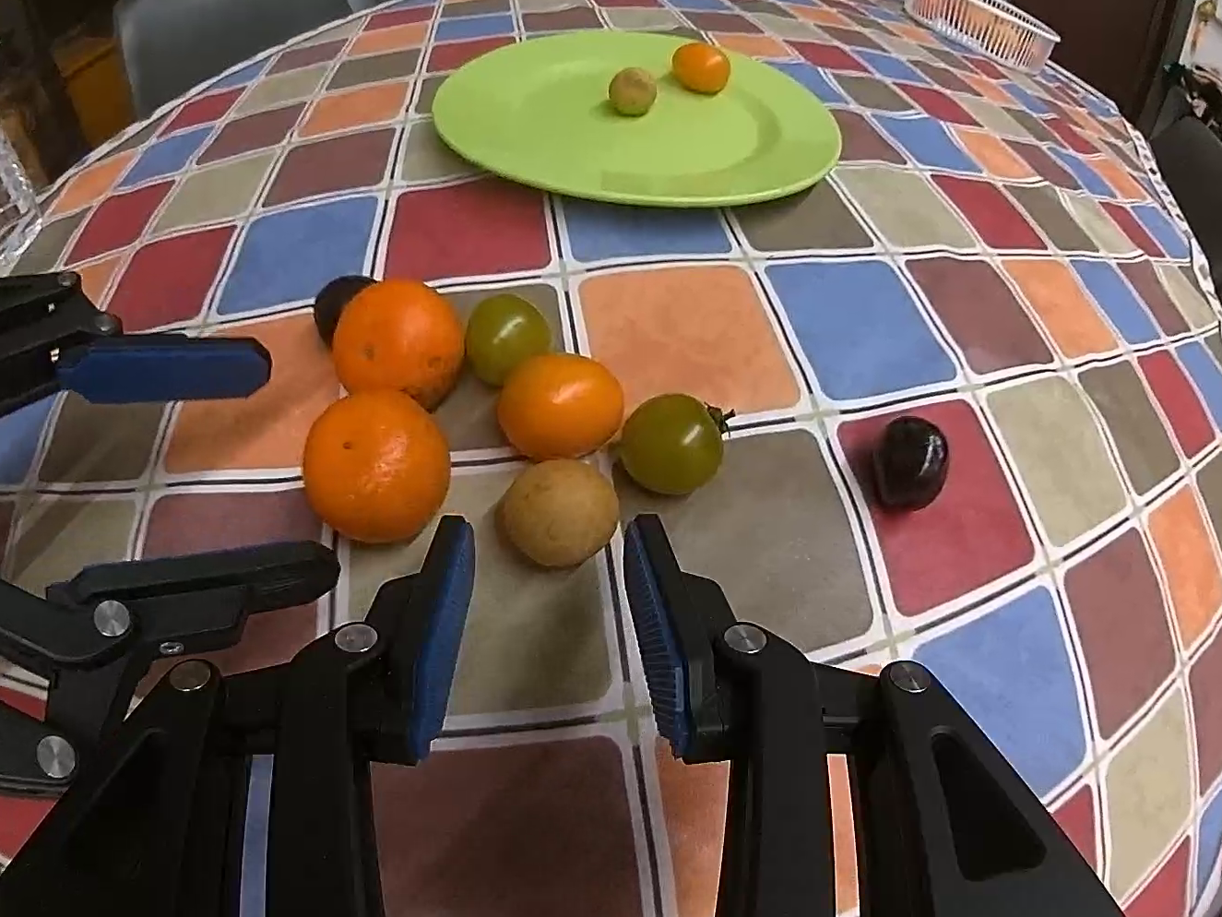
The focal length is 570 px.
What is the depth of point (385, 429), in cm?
13.3
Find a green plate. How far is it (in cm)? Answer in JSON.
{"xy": [527, 111], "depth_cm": 29.2}
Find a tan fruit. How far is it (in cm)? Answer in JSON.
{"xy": [558, 510], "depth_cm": 13.1}
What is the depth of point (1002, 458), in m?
0.156
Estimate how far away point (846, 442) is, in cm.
16.5
